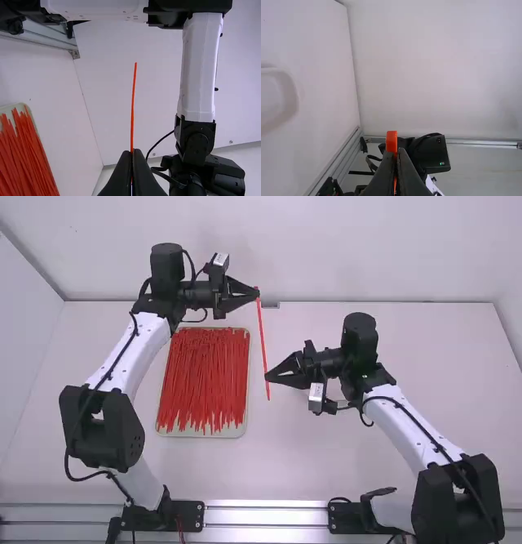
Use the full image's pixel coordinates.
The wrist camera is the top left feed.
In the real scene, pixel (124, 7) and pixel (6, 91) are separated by 13.6 in, point to point.
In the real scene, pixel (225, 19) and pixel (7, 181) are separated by 38.2 in, point to point.
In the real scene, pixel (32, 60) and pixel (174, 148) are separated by 30.3 in, point to point.
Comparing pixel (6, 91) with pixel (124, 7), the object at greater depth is pixel (6, 91).
